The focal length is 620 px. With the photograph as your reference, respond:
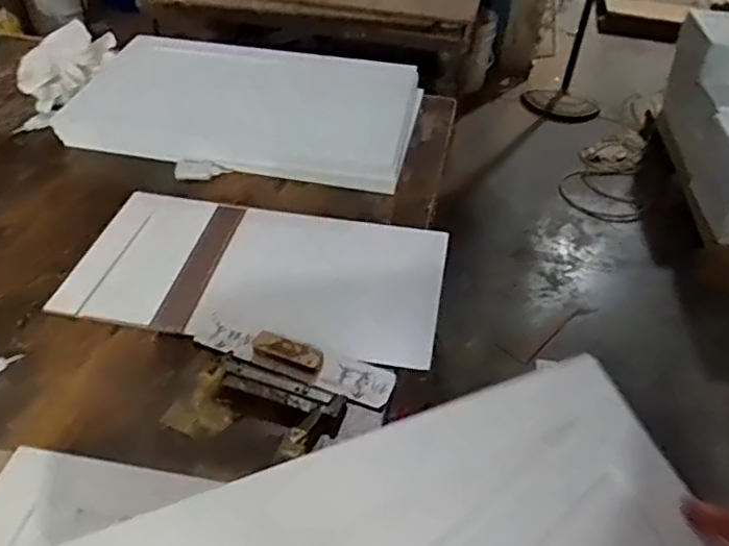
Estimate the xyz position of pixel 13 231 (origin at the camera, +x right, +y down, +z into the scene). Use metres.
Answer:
(-0.751, -0.088, 1.328)

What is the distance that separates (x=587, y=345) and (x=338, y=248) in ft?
4.533

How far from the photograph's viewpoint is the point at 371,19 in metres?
2.765

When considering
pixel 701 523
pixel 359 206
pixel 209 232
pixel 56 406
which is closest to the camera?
pixel 701 523

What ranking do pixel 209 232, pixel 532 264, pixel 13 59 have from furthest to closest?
pixel 532 264 > pixel 13 59 > pixel 209 232

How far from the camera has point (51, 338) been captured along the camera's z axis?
867 mm

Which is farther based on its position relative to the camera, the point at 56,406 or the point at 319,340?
the point at 319,340

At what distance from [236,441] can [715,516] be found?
1.639 ft

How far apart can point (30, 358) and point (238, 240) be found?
0.407 meters

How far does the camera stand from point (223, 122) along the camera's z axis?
1.417 m

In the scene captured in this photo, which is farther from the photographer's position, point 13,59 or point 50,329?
point 13,59

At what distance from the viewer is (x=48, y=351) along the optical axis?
86.0 cm

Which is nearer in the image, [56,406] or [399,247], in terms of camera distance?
[56,406]

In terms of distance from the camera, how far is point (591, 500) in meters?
0.510

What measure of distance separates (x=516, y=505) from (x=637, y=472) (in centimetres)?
11.1

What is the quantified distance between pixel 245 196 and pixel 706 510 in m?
0.987

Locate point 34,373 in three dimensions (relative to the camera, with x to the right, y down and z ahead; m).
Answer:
(-0.453, 0.138, 0.854)

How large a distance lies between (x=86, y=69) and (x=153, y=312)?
0.706 meters

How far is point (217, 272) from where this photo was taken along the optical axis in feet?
3.752

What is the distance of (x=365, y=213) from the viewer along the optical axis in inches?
48.61

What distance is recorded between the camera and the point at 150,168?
4.527 ft

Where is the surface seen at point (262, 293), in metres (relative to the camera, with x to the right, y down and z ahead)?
(-0.194, 0.038, 1.171)

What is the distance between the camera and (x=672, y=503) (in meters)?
0.506
